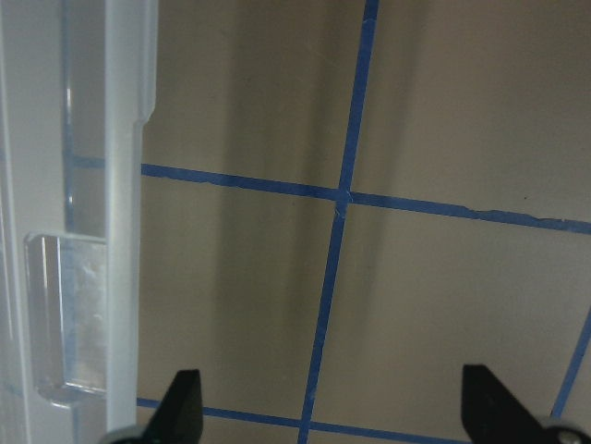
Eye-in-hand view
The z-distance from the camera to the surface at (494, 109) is 33.8 centimeters.
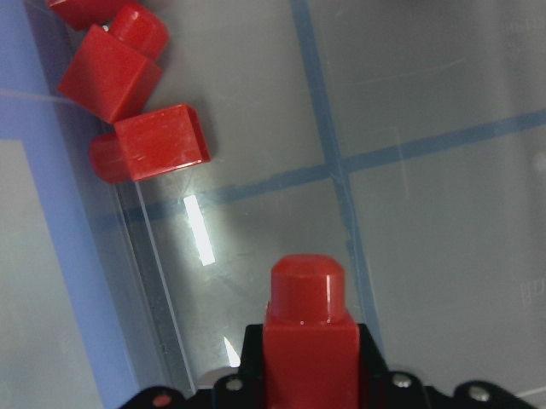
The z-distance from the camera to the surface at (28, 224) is 15.5 centimeters.
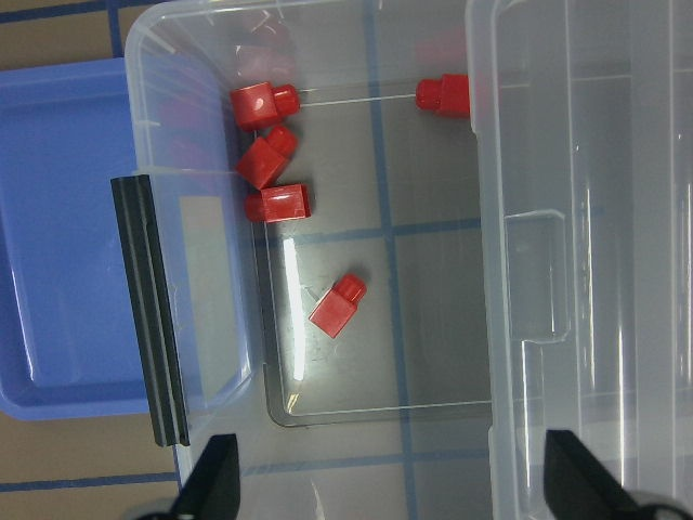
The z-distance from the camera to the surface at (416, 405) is 50.6 centimeters.
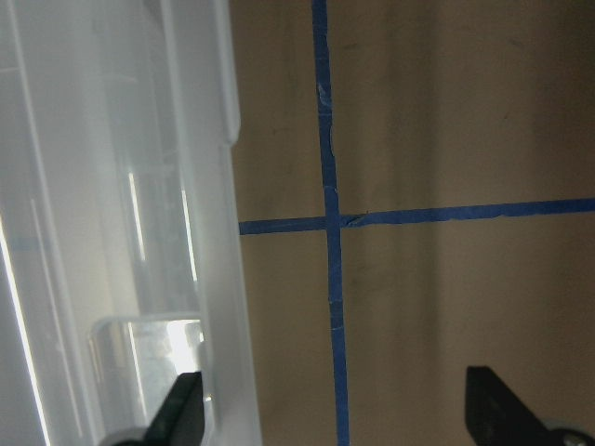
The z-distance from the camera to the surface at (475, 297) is 32.8 centimeters.
